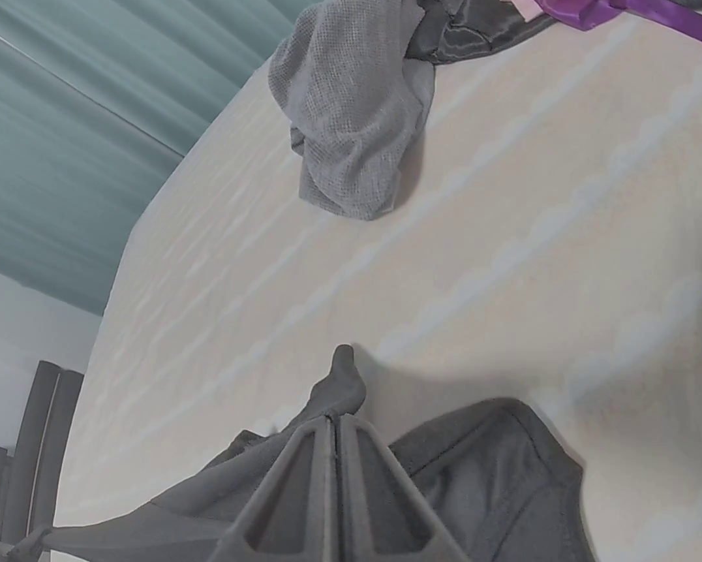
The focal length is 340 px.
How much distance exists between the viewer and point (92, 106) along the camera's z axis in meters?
1.18

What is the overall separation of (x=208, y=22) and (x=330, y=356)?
1.47 meters

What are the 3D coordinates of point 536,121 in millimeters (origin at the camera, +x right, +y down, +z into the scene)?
(129, -106, 201)

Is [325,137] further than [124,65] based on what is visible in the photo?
No

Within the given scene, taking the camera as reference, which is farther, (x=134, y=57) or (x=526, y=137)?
(x=134, y=57)

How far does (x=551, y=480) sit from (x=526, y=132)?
20.5 cm

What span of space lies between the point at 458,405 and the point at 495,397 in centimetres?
2.0

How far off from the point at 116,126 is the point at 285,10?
0.96 metres

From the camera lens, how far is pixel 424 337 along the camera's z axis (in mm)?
202

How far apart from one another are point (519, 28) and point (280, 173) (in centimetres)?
32.6

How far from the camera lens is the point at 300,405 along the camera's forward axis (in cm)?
24.4

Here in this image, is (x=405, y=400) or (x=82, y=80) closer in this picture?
(x=405, y=400)

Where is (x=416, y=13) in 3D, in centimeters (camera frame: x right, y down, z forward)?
(6.8, -25.4, 26.5)

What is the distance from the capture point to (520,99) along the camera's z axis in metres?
0.22

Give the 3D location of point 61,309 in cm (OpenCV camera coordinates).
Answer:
(-221.8, 26.6, 207.5)

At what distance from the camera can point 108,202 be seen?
158.7cm

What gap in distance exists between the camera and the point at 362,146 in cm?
22.8

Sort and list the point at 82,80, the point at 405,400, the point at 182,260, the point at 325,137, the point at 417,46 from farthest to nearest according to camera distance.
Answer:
the point at 82,80 > the point at 182,260 > the point at 417,46 > the point at 325,137 > the point at 405,400

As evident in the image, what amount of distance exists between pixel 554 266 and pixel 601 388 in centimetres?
6.5

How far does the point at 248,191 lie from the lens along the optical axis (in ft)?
1.61

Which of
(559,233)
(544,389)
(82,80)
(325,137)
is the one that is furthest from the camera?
(82,80)

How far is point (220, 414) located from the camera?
1.008 ft

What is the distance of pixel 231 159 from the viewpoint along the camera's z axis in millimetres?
650
